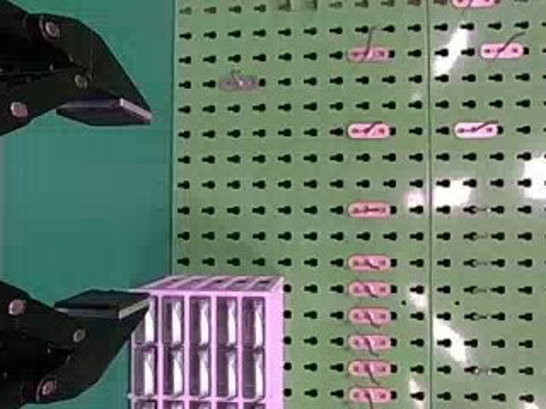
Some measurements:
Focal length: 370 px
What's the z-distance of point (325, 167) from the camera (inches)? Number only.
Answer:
27.3
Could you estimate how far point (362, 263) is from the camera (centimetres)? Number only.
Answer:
67.8
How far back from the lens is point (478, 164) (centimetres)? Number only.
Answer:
65.0
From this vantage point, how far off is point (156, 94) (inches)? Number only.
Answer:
26.7
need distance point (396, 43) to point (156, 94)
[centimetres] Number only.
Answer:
45.5
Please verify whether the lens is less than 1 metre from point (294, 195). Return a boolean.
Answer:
true
